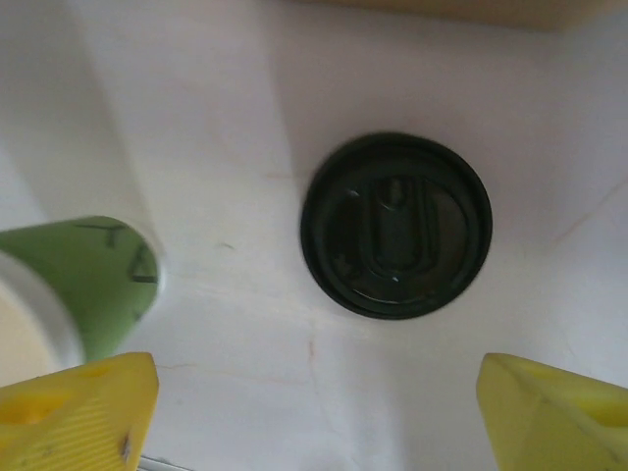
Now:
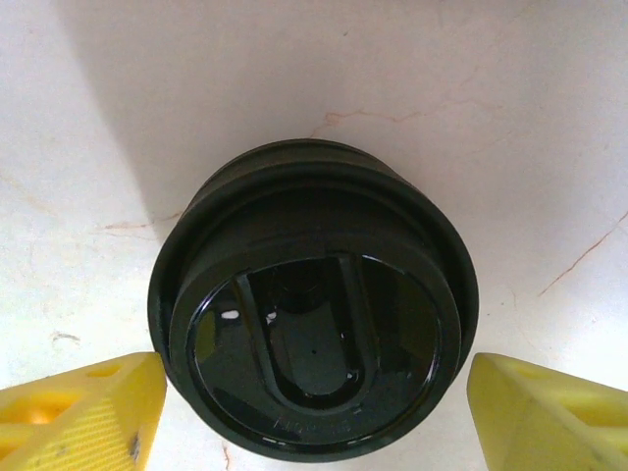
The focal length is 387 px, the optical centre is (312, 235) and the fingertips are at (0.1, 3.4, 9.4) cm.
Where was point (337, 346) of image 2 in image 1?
[410, 238]
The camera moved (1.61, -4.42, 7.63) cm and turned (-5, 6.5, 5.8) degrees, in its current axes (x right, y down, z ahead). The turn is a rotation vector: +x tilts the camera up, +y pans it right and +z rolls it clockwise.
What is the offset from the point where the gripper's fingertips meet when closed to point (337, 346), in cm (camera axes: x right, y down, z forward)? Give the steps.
In image 1: (410, 238)
Lens distortion: small
Without the rotation = (410, 238) rotated by (5, -6.5, -5.8) degrees = (363, 197)
Shift in y = 197 - 346 = -149 px
Pixels from centre = 197 - 235 = -38 px
Depth = (focal length * move down - pixels from centre * move ahead) / shift = (387 * (-4.42) - (-38) * 7.63) / (-149) = (-1710.54 - (-289.94)) / (-149) = -1420.6 / (-149) = 9.5 cm
Right of the camera = (x - centre x) * depth / focal length = (337 - 312) * 9.5 / 387 = 0.6 cm
Down from the camera = (y - centre y) * depth / focal length = (346 - 235) * 9.5 / 387 = 2.7 cm
Offset = (right, down, depth) - fingertips = (0.6, 2.7, 9.5) - (0.1, 3.4, 9.4) = (0.5, -0.7, 0.1) cm
Between the fingers? yes
